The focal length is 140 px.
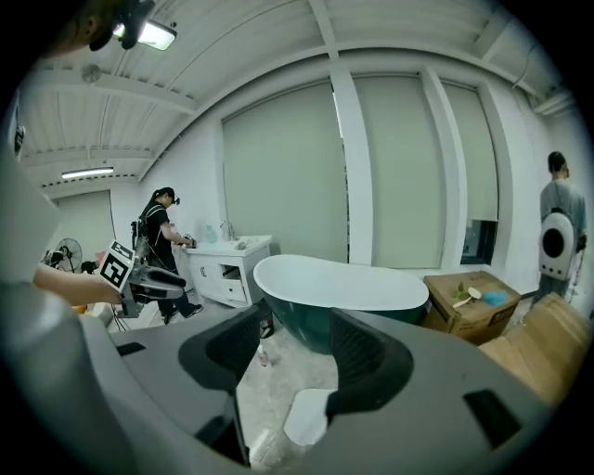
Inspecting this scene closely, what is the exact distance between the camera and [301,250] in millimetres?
1574

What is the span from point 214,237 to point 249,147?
3.994 feet

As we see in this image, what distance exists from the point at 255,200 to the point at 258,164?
1.414ft

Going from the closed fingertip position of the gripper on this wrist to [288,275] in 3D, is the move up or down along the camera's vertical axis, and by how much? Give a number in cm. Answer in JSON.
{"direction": "down", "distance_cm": 27.1}

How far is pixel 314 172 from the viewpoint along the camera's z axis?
132.7 centimetres

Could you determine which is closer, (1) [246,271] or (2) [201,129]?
(1) [246,271]

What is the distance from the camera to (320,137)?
47.88 inches

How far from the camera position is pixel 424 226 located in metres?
1.04

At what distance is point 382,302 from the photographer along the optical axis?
3.098 ft

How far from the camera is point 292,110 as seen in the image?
4.006 feet

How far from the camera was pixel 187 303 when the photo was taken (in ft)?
4.16

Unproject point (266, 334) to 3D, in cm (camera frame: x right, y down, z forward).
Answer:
(-26.0, 86.3, 110.9)

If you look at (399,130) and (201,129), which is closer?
(399,130)

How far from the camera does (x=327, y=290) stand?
1.18 metres

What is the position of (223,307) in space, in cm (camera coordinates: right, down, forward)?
(-88.7, 84.4, 150.9)

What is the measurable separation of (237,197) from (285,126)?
1028 mm

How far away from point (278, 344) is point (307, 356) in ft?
0.88

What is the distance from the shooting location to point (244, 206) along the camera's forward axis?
5.559 ft

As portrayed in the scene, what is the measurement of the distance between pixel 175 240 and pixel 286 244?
1.22 metres

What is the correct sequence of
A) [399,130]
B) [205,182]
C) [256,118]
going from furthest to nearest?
[205,182], [256,118], [399,130]

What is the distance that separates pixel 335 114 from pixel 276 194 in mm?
1053

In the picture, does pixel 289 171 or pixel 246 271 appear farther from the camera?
pixel 289 171

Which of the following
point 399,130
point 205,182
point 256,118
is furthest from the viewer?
point 205,182

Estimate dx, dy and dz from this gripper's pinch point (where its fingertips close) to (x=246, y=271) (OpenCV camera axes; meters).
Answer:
(-0.409, 0.223, 1.027)

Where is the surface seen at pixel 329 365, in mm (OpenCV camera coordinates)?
(238, 904, 787)

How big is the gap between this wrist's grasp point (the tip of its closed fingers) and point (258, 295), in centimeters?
129.9

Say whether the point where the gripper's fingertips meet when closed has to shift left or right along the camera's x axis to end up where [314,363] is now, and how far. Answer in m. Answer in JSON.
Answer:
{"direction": "right", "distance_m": 0.141}
